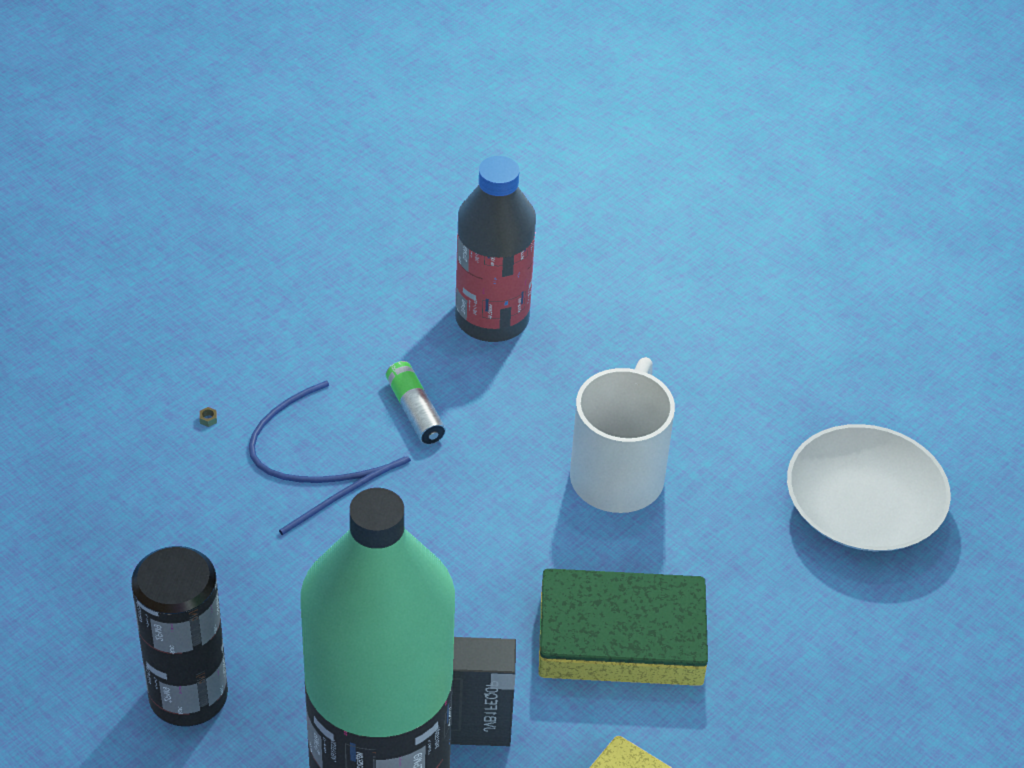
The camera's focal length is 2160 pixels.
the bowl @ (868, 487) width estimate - 0.4ft
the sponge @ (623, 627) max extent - 0.4ft
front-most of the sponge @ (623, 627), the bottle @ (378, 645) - the bottle
